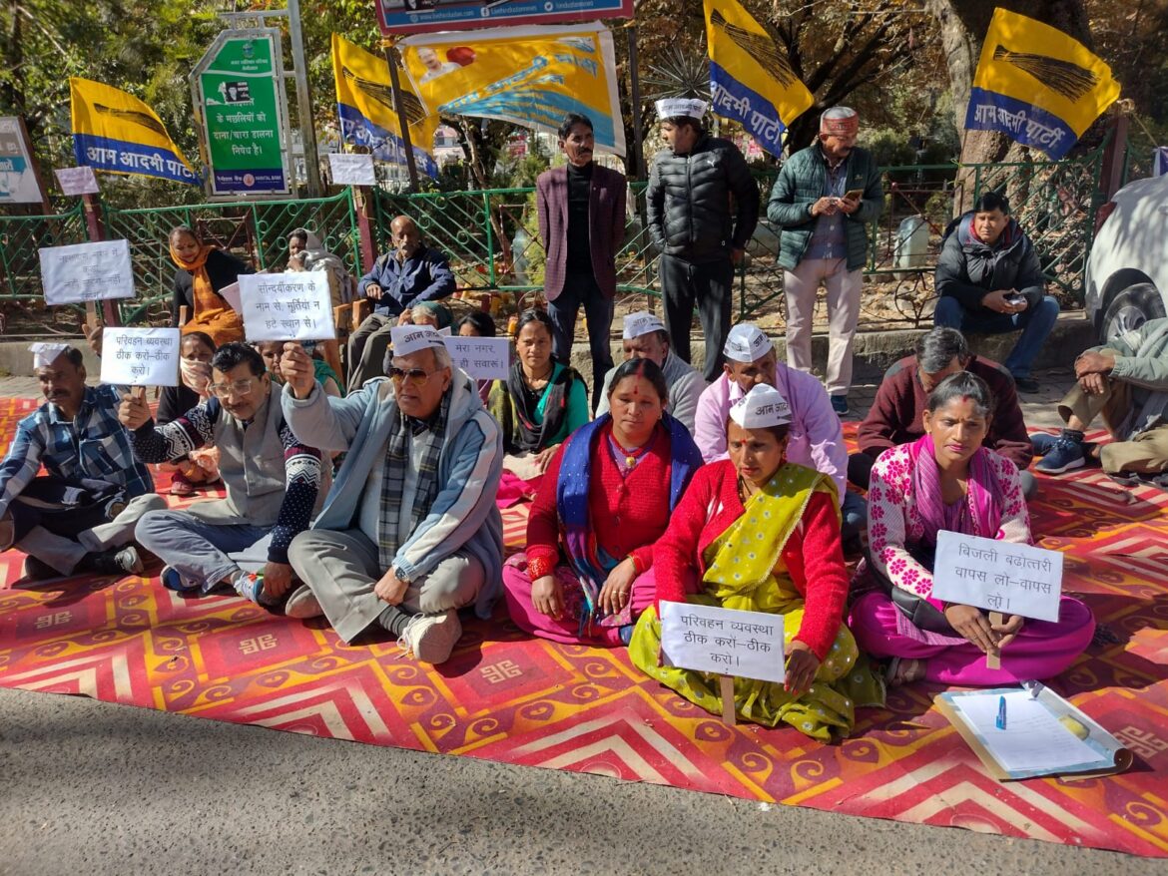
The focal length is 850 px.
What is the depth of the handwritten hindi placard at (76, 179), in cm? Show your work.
Opposite edges: (58, 181), (96, 181)
Real size ≈ 32.3 cm
Size in the image = 96 − 58 = 38 px
Depth = focal length × real size / size in the image = 850 × 32.3 / 38 = 722.5 cm
